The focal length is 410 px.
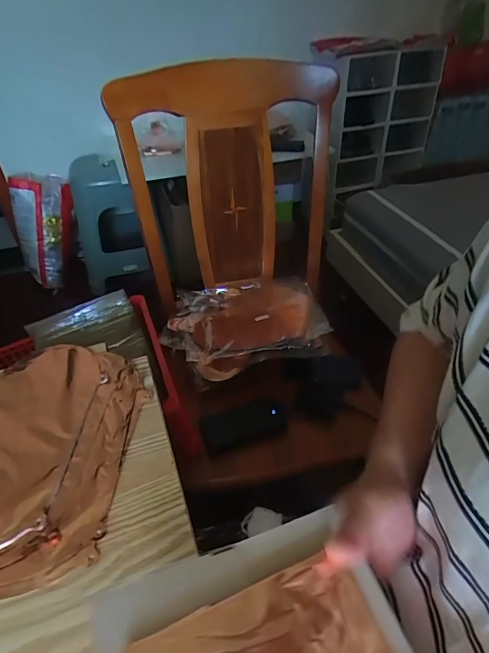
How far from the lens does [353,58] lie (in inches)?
85.84

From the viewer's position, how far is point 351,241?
5.865 feet

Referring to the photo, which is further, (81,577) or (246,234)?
(246,234)

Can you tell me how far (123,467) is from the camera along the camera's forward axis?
1.197 feet

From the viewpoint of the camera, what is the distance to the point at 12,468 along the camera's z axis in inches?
14.13

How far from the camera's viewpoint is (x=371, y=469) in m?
0.326

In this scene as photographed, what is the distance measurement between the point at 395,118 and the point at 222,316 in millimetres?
2077

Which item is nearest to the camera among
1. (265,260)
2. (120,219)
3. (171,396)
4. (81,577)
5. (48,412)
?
(81,577)

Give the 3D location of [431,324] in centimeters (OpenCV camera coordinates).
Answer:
(16.9, -0.1, 37.2)

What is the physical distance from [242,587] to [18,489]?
0.218m

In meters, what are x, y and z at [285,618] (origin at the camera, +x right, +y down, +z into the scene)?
(0.023, 0.165, 0.232)

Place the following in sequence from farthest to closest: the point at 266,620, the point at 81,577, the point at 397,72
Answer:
the point at 397,72
the point at 81,577
the point at 266,620

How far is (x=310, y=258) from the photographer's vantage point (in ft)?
3.288

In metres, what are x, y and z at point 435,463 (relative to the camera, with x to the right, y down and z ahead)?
(0.127, 0.091, 0.272)

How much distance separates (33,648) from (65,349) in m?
0.286

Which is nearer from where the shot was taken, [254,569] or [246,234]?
[254,569]

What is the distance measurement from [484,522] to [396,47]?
2758 millimetres

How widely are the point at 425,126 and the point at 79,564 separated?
9.157 ft

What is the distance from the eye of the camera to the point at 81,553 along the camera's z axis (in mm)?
311

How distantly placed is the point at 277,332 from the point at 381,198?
1233mm

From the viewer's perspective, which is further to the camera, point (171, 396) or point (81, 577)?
point (171, 396)

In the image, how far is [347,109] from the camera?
2.198 m

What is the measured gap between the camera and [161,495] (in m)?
0.344
